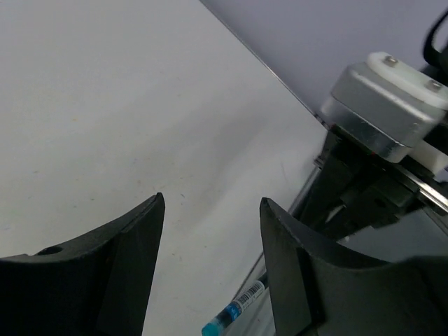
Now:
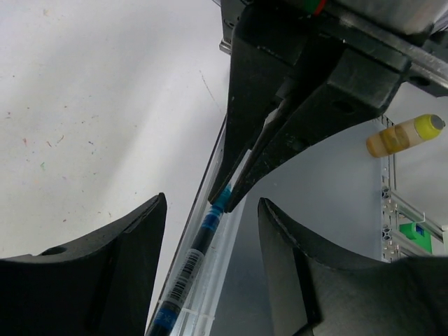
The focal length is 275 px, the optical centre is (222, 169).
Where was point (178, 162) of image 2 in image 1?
[246, 231]
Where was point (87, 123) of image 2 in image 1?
[185, 180]
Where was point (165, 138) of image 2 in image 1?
[240, 207]
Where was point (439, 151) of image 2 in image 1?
out of view
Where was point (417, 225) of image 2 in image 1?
out of view
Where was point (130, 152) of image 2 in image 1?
[210, 212]
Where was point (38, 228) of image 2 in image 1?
hidden
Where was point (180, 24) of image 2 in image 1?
[273, 120]
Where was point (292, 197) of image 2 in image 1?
hidden
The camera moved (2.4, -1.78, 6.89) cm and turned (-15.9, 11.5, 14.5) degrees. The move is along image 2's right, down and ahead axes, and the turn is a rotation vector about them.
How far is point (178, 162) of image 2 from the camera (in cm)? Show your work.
Same point in image 1: (246, 231)
Lens distortion: small
With the camera's turn undone = (246, 231) rotated by (15.9, -11.5, -14.5) degrees = (196, 153)
Shift in x = 196 - 178 = 18 px
Pixels from centre = 196 - 222 = -26 px
Depth = (focal length * move right - pixels from centre * move ahead) / shift = (275 * 2.4 - (-26) * 6.89) / 18 = (660 - (-179.14)) / 18 = 839.14 / 18 = 46.6 cm
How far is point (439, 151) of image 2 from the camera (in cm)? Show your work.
Same point in image 1: out of view, so can't triangulate
Estimated depth ~ 82.6 cm
